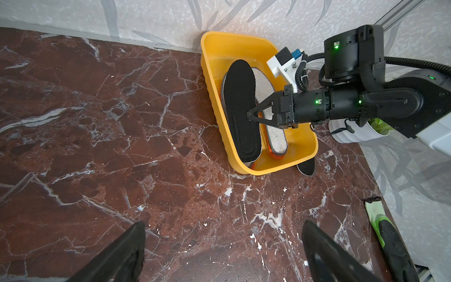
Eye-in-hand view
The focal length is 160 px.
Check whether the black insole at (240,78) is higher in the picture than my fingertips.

yes

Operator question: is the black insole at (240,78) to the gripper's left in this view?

no

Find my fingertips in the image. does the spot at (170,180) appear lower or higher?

higher

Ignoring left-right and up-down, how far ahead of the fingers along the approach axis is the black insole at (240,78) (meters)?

about 0.36 meters

